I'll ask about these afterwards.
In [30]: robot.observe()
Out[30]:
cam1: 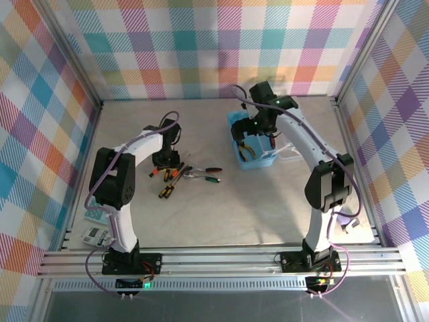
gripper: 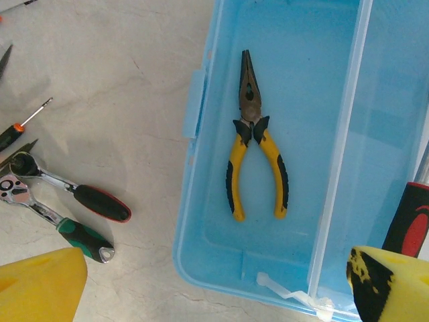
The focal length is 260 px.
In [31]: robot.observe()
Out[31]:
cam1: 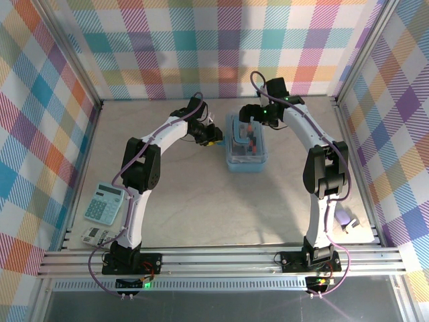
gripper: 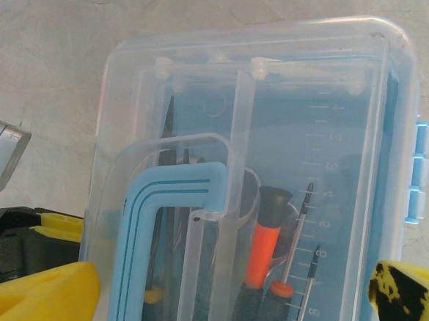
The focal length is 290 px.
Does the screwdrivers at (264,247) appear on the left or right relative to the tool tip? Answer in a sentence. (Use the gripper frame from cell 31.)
I'd say right.
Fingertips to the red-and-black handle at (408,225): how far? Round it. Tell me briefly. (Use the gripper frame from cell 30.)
Close to 14 cm.
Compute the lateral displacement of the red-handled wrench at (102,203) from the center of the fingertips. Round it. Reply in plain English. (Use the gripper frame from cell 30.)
11 cm left to line up with the red-handled wrench at (102,203).
